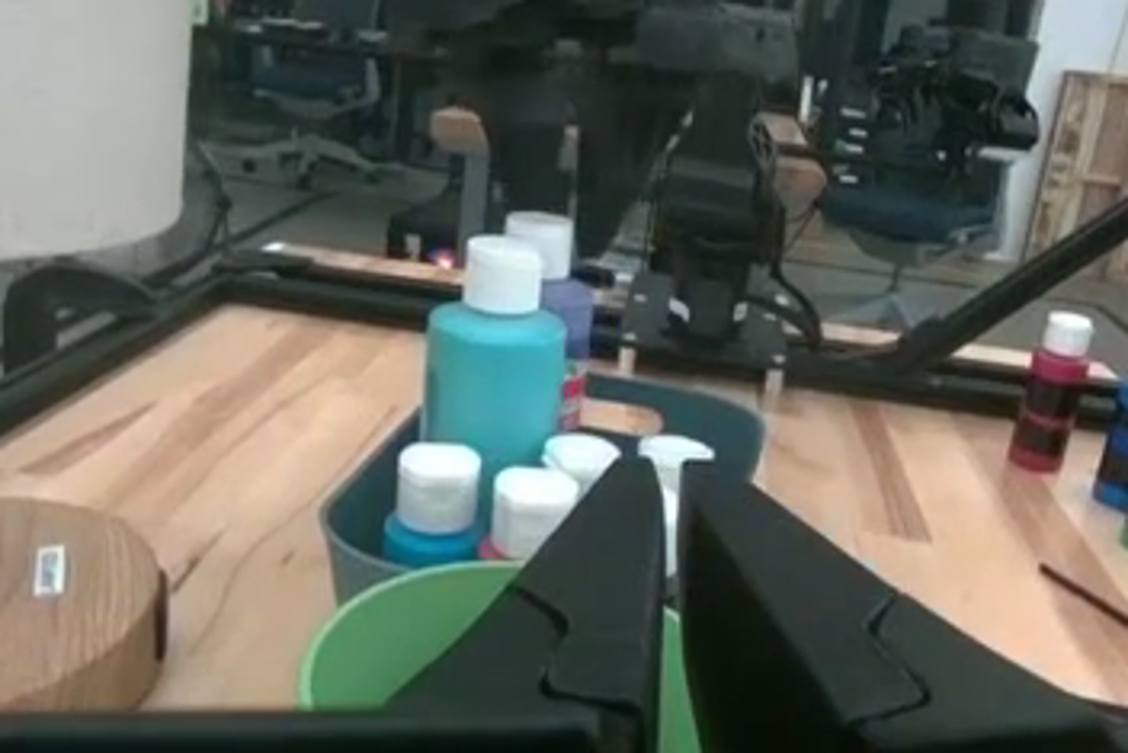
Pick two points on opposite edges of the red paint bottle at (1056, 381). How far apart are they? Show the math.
Physical size ≈ 10.2 cm
Edge pixels: (1034, 468), (1073, 315)
Apparent size = √((1073 - 1034)² + (468 - 315)²) = 158 px
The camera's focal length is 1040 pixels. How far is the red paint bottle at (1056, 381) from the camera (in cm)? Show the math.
Depth = focal length · physical size / apparent size = 1040 · 10.2 / 158 = 67.1 cm
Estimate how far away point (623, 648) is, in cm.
6.5
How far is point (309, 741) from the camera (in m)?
0.035
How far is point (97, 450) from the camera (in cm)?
54.8
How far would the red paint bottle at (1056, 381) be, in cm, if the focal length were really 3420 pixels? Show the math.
Depth = focal length · physical size / apparent size = 3420 · 10.2 / 158 = 220.8 cm
